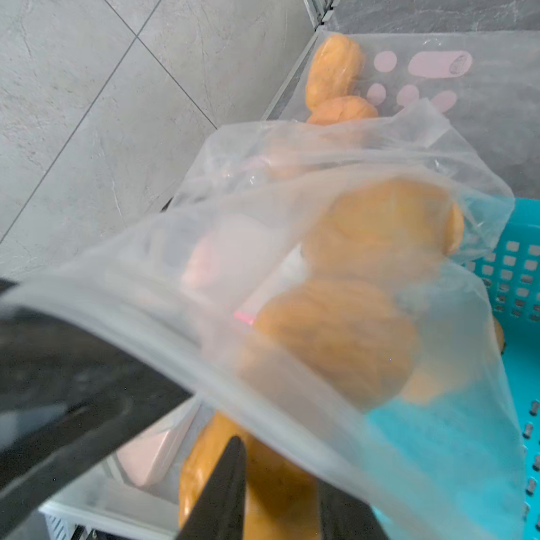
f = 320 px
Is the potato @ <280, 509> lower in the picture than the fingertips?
Yes.
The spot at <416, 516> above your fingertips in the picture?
No.
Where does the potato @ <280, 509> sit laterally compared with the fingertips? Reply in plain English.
The lateral offset of the potato @ <280, 509> from the gripper fingertips is 2 millimeters to the left.
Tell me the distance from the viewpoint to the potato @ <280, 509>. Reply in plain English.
In this image, the depth of the potato @ <280, 509> is roughly 80 millimeters.
